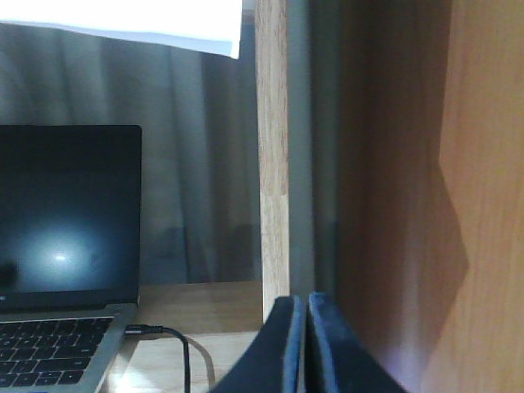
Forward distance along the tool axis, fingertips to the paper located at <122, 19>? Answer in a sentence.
The axial distance from the jaws to the paper located at <122, 19> is 111 millimetres.
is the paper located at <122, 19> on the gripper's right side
No.
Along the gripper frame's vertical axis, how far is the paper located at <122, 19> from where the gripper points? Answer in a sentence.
Looking through the wrist camera, the vertical separation between the gripper's forward line and the paper located at <122, 19> is 76 millimetres up.
